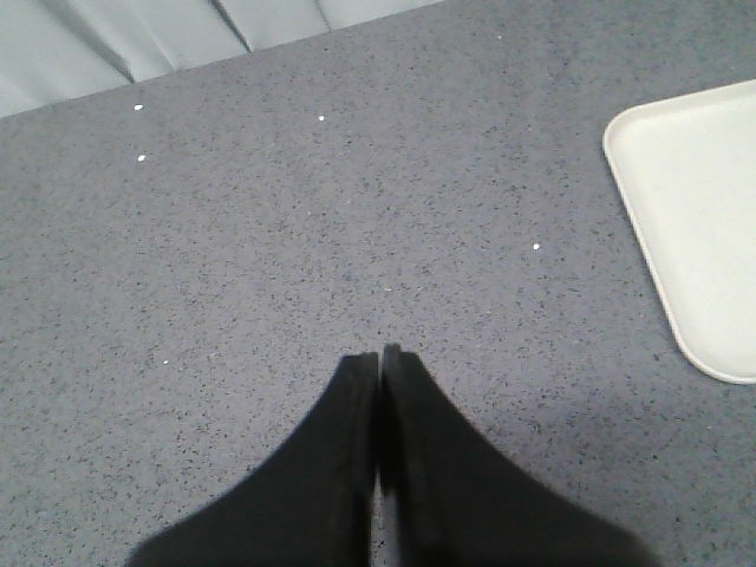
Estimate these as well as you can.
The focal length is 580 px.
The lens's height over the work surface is 38 cm.
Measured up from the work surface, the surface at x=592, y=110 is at 0 cm.
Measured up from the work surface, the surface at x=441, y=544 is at 31 cm.
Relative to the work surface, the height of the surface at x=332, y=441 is 30 cm.
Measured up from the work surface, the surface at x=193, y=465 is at 0 cm.
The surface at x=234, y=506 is 31 cm above the work surface.
